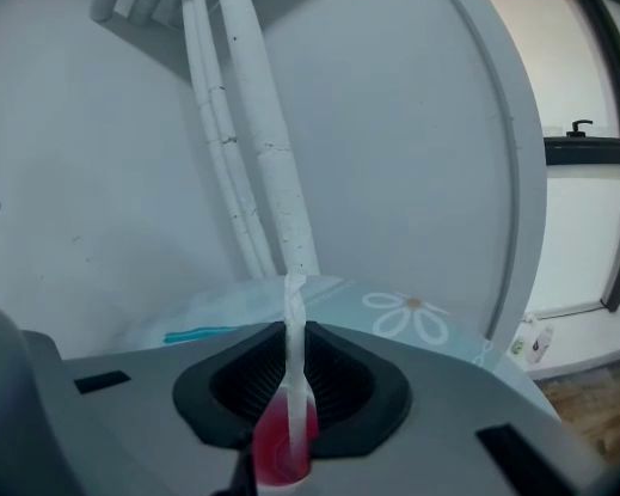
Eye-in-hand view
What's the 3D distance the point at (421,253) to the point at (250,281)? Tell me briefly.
It's about 49.4 cm.
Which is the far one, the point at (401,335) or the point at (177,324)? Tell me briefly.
That would be the point at (177,324).
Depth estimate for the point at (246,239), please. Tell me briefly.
That's 50.6 cm.
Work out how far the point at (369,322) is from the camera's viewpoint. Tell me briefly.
Roughly 25.3 cm.
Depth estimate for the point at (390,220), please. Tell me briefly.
Maybe 49.4 cm.
